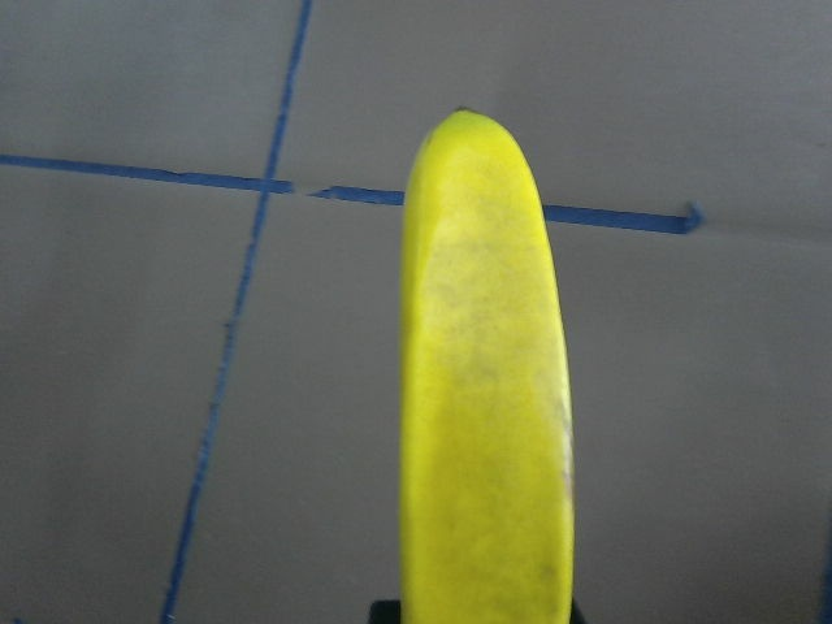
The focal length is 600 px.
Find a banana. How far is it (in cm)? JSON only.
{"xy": [486, 412], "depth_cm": 10.8}
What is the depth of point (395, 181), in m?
0.433
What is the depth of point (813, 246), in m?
0.316
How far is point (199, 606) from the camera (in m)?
0.447
